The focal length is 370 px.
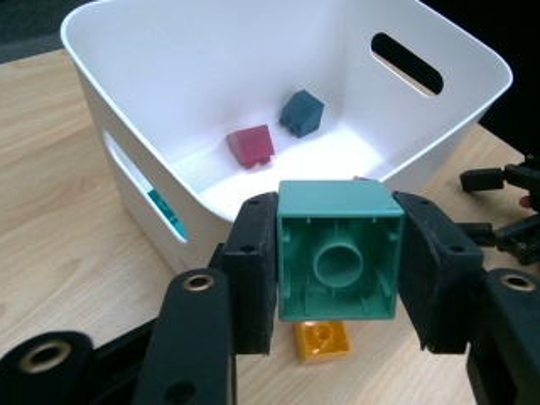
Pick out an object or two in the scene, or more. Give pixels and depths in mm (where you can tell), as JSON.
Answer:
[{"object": "green block", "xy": [338, 253]}, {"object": "red block", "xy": [250, 145], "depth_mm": 332}, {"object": "dark blue block", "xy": [302, 112], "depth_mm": 368}]

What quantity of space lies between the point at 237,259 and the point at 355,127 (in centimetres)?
34.4

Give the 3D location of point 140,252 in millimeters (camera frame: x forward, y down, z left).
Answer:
(287, 38, 98)

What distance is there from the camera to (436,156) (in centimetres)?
22.3

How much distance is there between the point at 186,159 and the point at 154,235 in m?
0.103

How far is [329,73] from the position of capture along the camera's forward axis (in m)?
0.374

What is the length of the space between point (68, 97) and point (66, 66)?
0.156ft

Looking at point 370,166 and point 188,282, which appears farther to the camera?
point 370,166

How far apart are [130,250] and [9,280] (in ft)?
0.253

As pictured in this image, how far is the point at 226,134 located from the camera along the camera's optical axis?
0.357 meters

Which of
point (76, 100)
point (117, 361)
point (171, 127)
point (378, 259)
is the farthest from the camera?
point (76, 100)

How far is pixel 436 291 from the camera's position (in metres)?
0.072

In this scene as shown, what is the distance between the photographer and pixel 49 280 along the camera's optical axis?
265mm

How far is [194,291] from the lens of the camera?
0.226ft

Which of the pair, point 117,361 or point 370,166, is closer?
point 117,361

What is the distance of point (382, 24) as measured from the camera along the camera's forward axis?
31.9 cm

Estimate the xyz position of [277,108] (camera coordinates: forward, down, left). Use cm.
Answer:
(38.2, -9.8, -0.9)

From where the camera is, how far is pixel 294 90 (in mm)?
376
